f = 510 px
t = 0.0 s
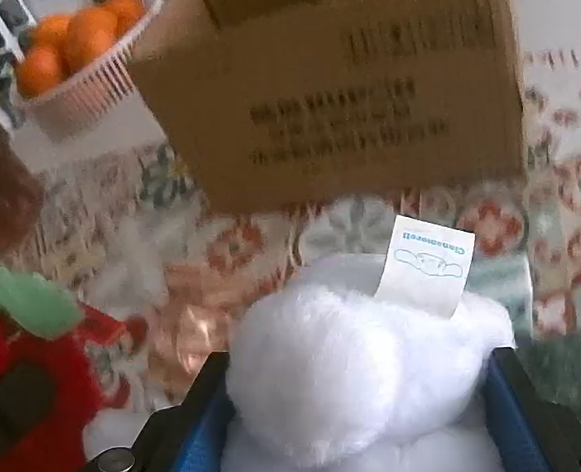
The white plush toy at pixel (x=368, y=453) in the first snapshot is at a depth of 9.2cm.
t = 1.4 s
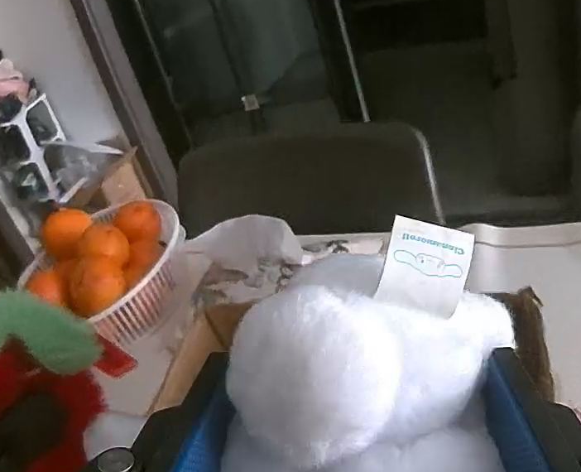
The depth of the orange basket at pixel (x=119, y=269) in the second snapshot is 57.3cm.
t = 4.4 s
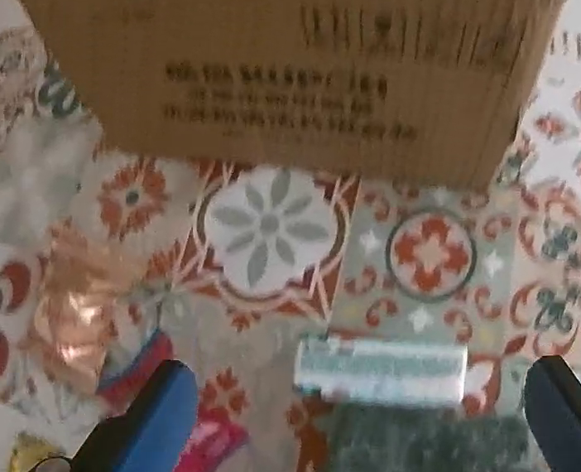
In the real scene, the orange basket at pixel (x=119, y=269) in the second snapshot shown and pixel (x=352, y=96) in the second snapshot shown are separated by 113.1cm, point to point.
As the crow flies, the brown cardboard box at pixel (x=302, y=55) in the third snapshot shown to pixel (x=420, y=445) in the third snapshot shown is 17.9cm.
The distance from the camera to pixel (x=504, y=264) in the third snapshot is 26.3cm.
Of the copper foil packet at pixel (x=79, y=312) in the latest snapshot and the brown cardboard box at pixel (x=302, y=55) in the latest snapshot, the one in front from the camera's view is the brown cardboard box.
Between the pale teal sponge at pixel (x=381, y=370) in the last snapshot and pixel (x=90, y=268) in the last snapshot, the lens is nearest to the pale teal sponge at pixel (x=381, y=370) in the last snapshot.
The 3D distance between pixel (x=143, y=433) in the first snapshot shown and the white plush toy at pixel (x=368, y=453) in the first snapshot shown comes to 4.3cm.
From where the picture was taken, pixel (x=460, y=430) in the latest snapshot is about 21.9cm away.
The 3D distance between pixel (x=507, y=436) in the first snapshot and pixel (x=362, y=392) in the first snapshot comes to 3.4cm.
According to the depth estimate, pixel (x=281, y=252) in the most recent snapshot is 28.7cm from the camera.
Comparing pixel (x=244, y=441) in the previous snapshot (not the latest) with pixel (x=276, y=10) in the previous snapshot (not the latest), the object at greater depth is pixel (x=276, y=10) in the previous snapshot (not the latest).
